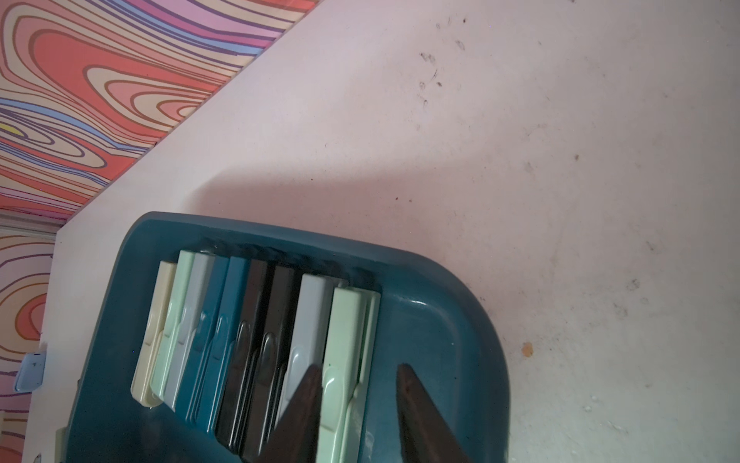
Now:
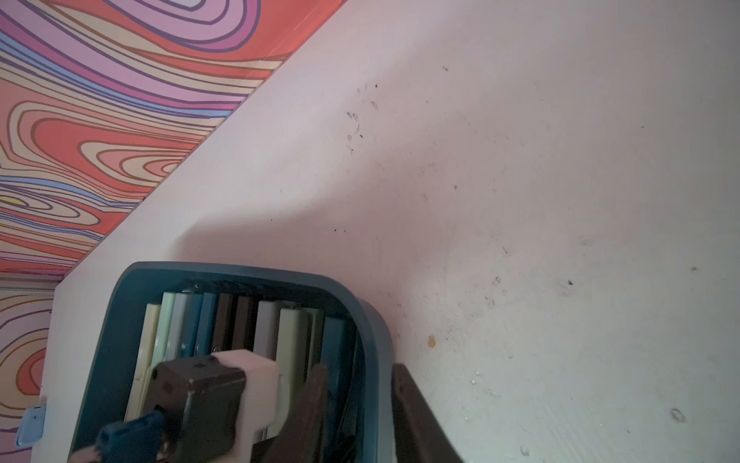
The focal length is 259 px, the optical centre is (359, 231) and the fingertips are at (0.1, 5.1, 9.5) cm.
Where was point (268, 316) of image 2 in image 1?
[314, 294]
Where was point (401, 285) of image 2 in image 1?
[486, 274]
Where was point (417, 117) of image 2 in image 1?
[523, 63]
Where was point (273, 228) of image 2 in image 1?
[314, 189]
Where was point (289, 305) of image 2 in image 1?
[337, 283]
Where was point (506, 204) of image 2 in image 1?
[656, 185]
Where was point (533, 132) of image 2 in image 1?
[711, 88]
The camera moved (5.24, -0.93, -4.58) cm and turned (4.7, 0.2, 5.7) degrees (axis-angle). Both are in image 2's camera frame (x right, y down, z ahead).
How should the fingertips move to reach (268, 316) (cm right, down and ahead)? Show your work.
Same point in image 1: (314, 294)
Lens distortion: small
With the camera's turn undone = (314, 294) rotated by (-4.7, -0.2, -5.7) degrees = (320, 321)
Disparity in x = 320 - 268 = 52 px
Pixels from centre = 320 - 359 = -39 px
Depth = (focal length * move right - pixels from centre * move ahead) / disparity = (259 * 5.24 - (-39) * (-4.58)) / 52 = (1357.16 - 178.62) / 52 = 1178.54 / 52 = 22.7 cm
Right of the camera: about -8.0 cm
Down from the camera: about 7.0 cm
Offset = (right, down, depth) - fingertips = (-8.0, 7.0, 22.7) - (0.1, 5.1, 9.5) = (-8.1, 1.9, 13.2) cm
Between the fingers? no
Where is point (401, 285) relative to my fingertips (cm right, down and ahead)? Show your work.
Same point in image 1: (486, 274)
Lens distortion: small
With the camera's turn undone = (486, 274) rotated by (-4.7, -0.2, -5.7) degrees = (492, 283)
Disparity in x = 492 - 401 = 91 px
Pixels from centre = 492 - 359 = 133 px
Depth = (focal length * move right - pixels from centre * move ahead) / disparity = (259 * 5.24 - 133 * (-4.58)) / 91 = (1357.16 - (-609.14)) / 91 = 1966.3 / 91 = 21.6 cm
Right of the camera: about 3.5 cm
Down from the camera: about 4.2 cm
Offset = (right, down, depth) - fingertips = (3.5, 4.2, 21.6) - (0.1, 5.1, 9.5) = (3.4, -0.9, 12.1) cm
Between the fingers? no
